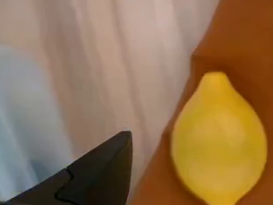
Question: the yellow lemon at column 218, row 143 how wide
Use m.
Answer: 0.047 m.

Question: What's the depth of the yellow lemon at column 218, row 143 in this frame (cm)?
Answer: 12.5 cm.

